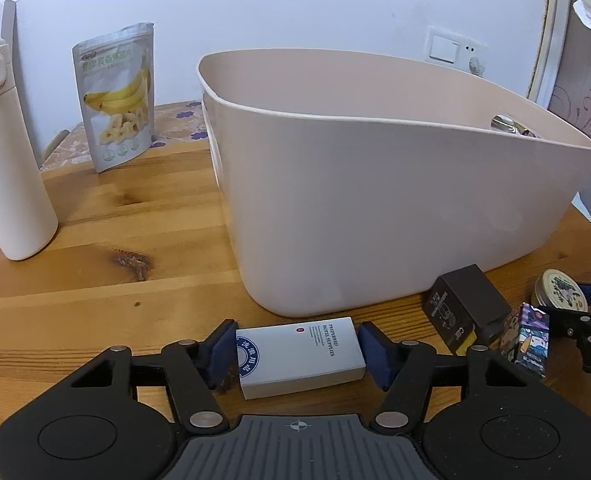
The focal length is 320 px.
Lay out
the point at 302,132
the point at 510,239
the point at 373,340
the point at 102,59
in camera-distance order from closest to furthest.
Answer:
the point at 302,132
the point at 373,340
the point at 510,239
the point at 102,59

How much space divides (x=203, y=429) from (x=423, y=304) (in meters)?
0.165

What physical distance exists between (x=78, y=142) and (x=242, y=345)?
0.438 m

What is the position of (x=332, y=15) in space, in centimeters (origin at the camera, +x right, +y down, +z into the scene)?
(6.4, -40.0, 45.6)

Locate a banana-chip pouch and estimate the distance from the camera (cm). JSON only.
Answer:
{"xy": [116, 98], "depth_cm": 27.3}

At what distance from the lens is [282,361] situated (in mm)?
129

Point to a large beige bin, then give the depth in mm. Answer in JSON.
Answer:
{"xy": [384, 196], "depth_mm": 113}

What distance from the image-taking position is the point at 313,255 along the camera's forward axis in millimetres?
130

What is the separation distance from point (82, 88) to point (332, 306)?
11.99 inches

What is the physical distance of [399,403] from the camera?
64 millimetres

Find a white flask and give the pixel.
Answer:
[0, 157]

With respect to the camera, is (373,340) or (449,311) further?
(449,311)

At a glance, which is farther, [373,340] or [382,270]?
[382,270]

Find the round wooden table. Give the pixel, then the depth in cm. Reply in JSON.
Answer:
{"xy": [110, 237], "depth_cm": 22.2}

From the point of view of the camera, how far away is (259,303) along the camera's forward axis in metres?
0.169

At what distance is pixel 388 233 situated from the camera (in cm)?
12.9

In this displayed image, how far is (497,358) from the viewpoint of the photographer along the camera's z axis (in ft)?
0.258

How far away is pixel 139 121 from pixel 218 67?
0.152 m

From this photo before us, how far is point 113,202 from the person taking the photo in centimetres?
25.8

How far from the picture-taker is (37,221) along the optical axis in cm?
19.4

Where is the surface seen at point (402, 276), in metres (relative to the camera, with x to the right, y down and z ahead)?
(0.056, 0.019, 0.159)
